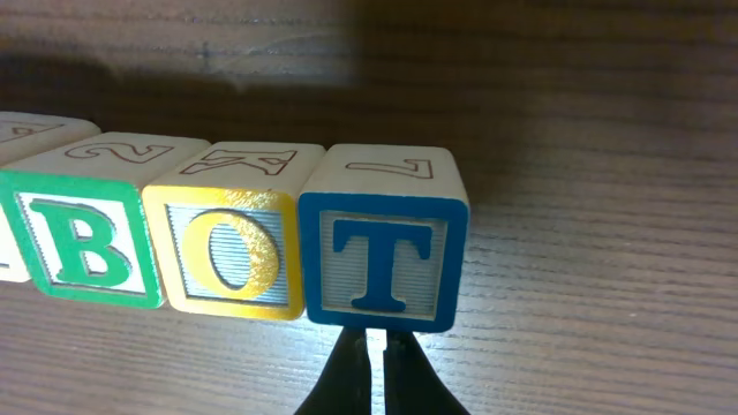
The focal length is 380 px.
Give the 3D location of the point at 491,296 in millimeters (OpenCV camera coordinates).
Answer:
(36, 26, 106)

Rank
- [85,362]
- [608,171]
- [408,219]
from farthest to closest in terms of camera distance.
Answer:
[85,362] > [608,171] > [408,219]

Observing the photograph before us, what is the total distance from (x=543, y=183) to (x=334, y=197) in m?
0.055

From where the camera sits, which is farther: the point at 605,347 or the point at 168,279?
the point at 605,347

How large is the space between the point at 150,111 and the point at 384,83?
2.35 inches

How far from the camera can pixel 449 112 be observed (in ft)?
0.284

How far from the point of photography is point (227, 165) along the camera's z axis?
0.257 ft

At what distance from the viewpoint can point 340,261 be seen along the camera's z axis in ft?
0.230

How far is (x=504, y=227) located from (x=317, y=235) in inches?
2.09

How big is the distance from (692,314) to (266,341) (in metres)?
0.125

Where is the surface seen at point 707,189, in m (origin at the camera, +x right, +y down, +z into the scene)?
(0.081, -0.004, 0.087)

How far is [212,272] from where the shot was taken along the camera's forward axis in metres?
0.075

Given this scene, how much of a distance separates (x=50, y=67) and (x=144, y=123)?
0.026 metres

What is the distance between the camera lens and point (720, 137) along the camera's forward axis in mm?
82

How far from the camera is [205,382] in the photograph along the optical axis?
0.442 feet

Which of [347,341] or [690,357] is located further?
[690,357]

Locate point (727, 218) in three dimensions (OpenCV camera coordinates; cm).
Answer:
(8.7, 0.3, 9.0)

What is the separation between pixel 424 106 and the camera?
0.284 feet

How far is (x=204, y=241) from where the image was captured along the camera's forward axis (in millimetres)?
72

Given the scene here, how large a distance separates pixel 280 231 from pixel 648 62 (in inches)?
3.29

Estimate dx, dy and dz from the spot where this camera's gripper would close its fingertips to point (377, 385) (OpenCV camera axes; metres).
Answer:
(0.004, 0.026, 0.031)

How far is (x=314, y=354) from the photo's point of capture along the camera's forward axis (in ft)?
0.404

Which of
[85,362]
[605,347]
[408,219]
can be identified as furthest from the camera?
[85,362]

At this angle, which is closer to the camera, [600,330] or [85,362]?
[600,330]

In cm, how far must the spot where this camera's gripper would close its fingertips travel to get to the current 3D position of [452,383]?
4.5

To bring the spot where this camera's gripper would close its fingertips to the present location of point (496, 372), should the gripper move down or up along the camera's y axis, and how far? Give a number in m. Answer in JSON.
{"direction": "down", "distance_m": 0.018}

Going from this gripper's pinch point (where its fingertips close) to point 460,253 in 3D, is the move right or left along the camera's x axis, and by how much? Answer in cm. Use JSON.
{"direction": "right", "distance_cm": 1.7}
